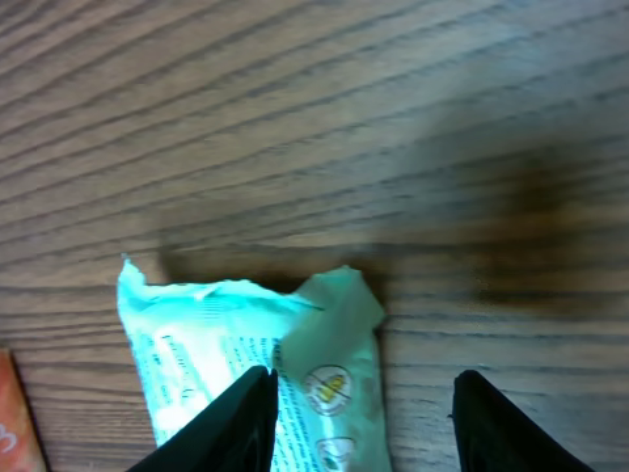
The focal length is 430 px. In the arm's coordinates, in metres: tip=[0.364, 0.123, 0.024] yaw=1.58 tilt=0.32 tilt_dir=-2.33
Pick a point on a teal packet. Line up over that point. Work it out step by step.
Teal packet: pixel (207, 329)
Spot straight below the gripper: (394, 330)
Gap right in the picture ≈ -0.047 m
Gap up in the picture ≈ 0.005 m
Picture right, in the arm's axes = (cos(yaw), sin(yaw)) = (cos(1.58), sin(1.58)) = (-0.009, 1.000)
Picture up, in the arm's axes = (-sin(yaw), cos(yaw)) = (-1.000, -0.009)
Move = gap right * picture right + gap up * picture up = -0.047 * (-0.009, 1.000) + 0.005 * (-1.000, -0.009) = (-0.005, -0.047) m
Target = tip + move = (0.364, 0.123) + (-0.005, -0.047) = (0.359, 0.076) m
Distance to move = sqrt((-0.005)^2 + (-0.047)^2) = 0.047 m
Lined up before moving (within 0.02 m)? 0.047 >= 0.02, so no
